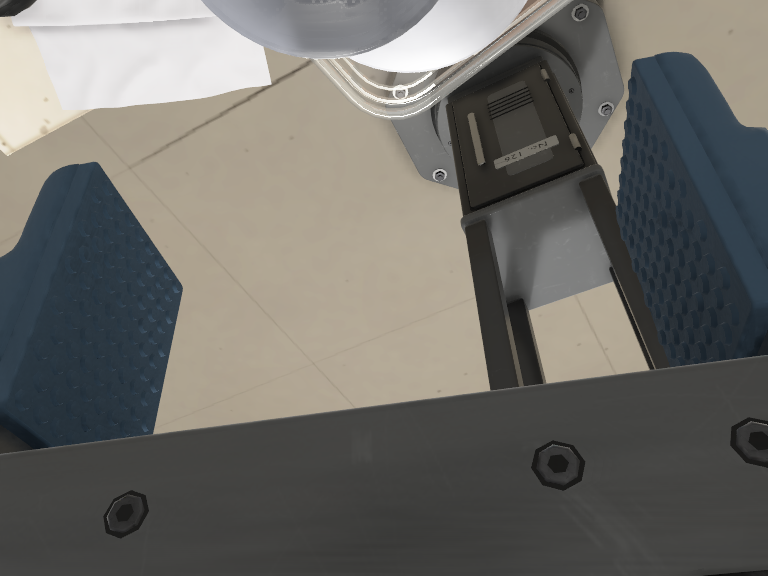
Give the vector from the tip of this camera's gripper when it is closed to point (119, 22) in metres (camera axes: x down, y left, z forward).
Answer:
(-0.112, 0.129, 0.198)

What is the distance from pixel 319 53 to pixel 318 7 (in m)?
0.012

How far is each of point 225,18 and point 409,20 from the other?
4.1 centimetres

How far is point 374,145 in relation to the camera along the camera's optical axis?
48.05 inches

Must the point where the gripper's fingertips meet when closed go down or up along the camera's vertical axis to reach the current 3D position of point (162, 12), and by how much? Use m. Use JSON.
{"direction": "up", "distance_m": 0.117}

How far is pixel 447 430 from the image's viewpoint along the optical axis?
0.217 ft

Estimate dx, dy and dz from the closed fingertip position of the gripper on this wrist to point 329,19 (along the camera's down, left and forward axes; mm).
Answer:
(-40, 10, 17)

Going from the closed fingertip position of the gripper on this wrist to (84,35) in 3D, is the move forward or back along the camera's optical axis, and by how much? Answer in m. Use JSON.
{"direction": "forward", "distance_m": 0.213}

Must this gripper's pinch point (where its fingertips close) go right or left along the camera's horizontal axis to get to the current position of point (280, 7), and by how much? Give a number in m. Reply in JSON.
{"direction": "left", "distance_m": 0.020}

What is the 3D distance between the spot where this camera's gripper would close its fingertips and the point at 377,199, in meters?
1.177

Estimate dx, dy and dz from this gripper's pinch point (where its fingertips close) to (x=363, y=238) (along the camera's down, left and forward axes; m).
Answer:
(-0.082, 0.040, 1.229)

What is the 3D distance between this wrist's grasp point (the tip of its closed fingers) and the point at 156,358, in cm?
5.4

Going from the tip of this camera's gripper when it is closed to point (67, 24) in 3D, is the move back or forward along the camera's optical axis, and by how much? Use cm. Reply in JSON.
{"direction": "forward", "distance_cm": 19.7}

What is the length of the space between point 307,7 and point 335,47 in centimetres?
1.1

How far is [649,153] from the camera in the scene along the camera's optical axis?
108 mm

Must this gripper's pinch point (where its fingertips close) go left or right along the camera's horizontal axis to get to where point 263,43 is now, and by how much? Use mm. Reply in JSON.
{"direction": "left", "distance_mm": 26}

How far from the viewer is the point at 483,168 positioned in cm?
83.6

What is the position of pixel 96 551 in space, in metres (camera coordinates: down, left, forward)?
(0.026, 0.028, 0.065)

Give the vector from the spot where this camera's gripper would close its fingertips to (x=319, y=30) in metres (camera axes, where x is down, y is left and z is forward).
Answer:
(-0.039, 0.012, 0.019)

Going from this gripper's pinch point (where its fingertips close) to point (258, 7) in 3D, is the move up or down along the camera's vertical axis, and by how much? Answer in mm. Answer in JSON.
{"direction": "up", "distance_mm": 42}
